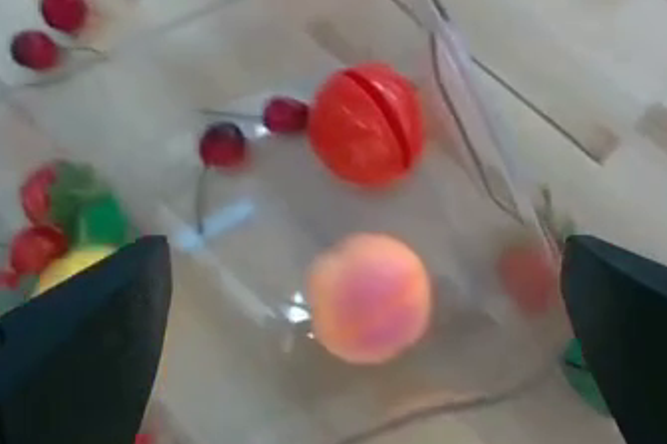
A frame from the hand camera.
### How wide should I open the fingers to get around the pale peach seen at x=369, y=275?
5.0 centimetres

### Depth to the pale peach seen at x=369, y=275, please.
26.2 centimetres

